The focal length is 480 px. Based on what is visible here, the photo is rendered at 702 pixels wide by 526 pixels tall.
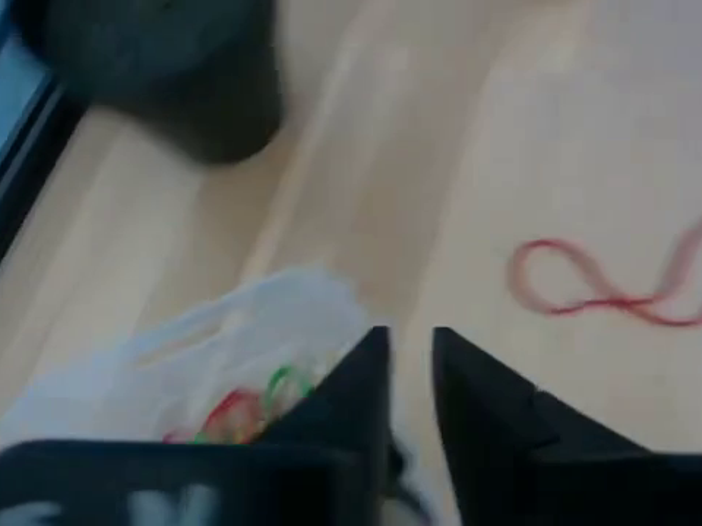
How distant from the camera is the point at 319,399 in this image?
70 mm

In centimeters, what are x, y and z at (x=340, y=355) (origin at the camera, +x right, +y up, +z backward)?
(-0.6, -4.7, -24.0)

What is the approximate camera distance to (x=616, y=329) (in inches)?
9.09

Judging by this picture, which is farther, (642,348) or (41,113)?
(41,113)

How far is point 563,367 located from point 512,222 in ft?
0.257

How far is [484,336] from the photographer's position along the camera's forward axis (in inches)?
9.30

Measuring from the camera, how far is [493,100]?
27.7 cm

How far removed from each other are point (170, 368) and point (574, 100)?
0.270m

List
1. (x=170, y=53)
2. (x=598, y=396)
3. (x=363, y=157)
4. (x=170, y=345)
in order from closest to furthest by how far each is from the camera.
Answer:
(x=170, y=53), (x=598, y=396), (x=170, y=345), (x=363, y=157)

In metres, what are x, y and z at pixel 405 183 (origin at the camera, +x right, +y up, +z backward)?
(0.031, 0.045, -0.267)

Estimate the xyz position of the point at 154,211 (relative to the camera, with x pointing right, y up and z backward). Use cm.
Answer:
(-11.5, 3.0, -27.7)

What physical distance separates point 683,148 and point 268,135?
23.1 centimetres

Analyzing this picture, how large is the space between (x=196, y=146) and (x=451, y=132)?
0.467ft

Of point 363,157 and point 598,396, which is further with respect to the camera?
point 363,157

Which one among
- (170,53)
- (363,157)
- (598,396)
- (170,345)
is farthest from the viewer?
(363,157)

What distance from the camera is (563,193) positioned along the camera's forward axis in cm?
25.5

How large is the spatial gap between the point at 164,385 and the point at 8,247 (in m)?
0.134

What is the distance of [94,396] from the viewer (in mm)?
246

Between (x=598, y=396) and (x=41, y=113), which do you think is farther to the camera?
(x=41, y=113)

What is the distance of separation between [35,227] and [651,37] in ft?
1.260

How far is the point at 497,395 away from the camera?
0.072m

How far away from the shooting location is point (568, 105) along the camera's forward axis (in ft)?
0.890

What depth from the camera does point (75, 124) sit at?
0.303m
